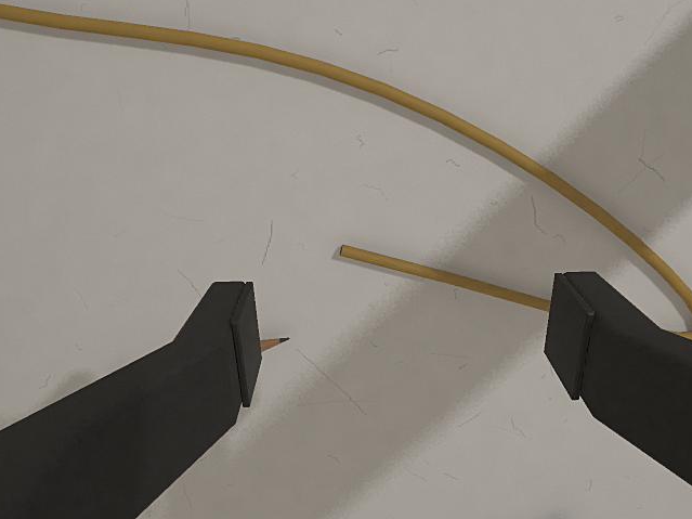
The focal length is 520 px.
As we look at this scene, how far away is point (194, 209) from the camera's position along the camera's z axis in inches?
9.24

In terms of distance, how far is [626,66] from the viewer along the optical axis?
0.689ft

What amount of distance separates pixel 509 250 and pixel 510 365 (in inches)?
2.60

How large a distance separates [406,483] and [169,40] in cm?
26.2

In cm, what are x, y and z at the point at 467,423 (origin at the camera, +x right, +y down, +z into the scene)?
(6.6, 9.0, 29.0)

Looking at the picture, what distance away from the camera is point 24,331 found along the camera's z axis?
0.262m

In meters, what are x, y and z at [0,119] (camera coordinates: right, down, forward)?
(-0.144, -0.058, 0.217)

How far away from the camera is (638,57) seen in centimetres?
20.9

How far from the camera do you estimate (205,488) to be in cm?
30.9

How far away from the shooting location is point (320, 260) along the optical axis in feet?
0.808

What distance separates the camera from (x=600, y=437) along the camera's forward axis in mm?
295

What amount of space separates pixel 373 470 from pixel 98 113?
235 millimetres

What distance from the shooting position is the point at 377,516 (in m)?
0.320

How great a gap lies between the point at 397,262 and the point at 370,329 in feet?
0.136

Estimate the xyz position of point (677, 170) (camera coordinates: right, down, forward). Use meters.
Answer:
(0.145, -0.039, 0.229)

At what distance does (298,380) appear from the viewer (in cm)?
27.6

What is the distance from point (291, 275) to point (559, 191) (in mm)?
126
